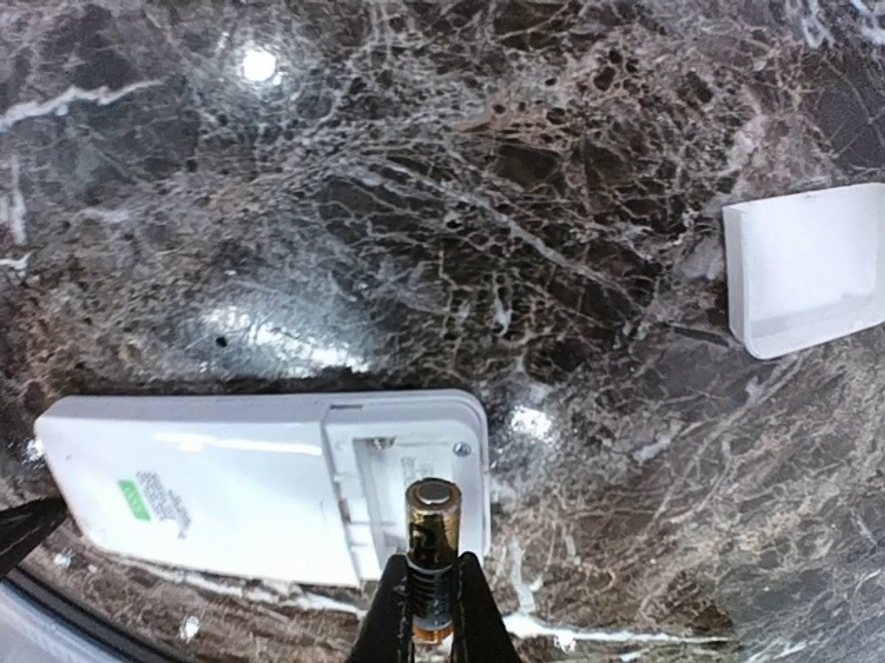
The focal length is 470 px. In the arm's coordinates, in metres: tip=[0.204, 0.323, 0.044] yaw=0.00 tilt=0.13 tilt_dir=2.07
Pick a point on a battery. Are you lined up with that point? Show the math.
Battery: pixel (432, 497)
Going straight down, the gripper lands at: (431, 572)
Offset right in the picture ≈ 0.000 m
Offset up in the picture ≈ 0.025 m
Picture right, in the arm's axes = (cos(yaw), sin(yaw)) = (cos(0.00), sin(0.00)) = (1.000, 0.000)
Picture up, in the arm's axes = (-sin(yaw), cos(yaw)) = (0.000, 1.000)
Move = offset right · picture right + offset up · picture up = 0.000 · (1.000, 0.000) + 0.025 · (0.000, 1.000) = (0.000, 0.025) m
Target = tip + move = (0.204, 0.323) + (0.000, 0.025) = (0.204, 0.348) m
Length of the move = √(0.000² + 0.025²) = 0.025 m
Lined up (within 0.02 m)? 0.025 ≥ 0.02, so no
